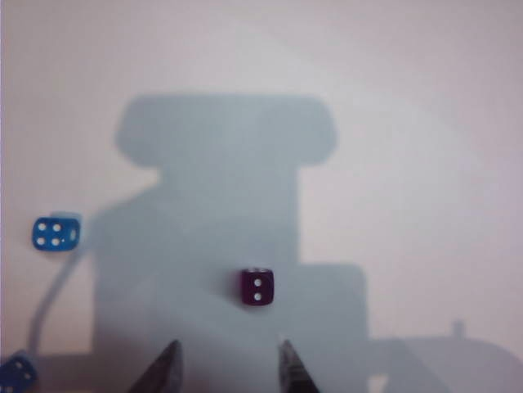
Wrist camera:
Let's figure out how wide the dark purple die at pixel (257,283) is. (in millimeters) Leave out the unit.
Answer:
11
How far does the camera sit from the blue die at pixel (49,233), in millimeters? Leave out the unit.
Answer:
127
